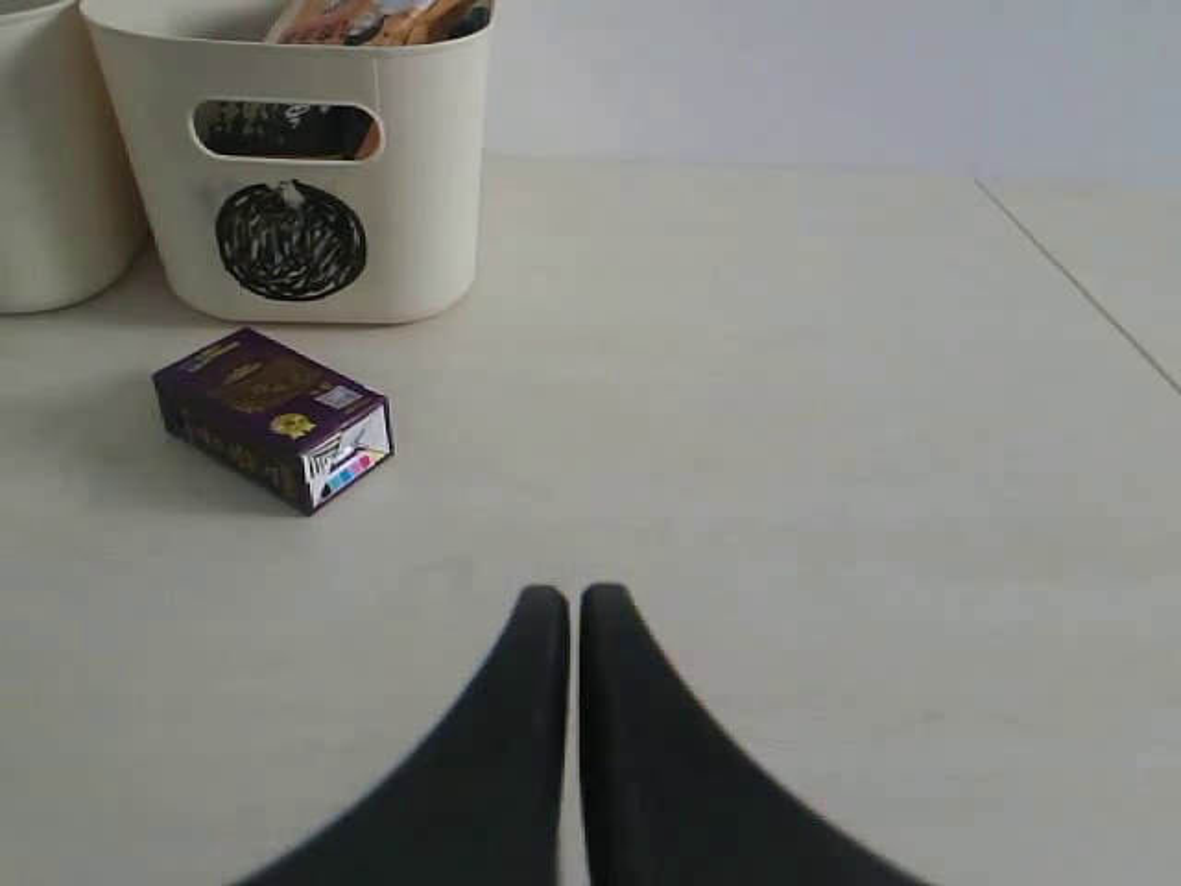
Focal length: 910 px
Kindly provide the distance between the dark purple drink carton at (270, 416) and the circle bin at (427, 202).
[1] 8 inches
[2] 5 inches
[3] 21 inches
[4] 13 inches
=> 2
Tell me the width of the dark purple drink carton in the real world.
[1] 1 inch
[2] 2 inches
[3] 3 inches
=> 2
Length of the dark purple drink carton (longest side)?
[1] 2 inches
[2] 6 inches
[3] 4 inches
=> 3
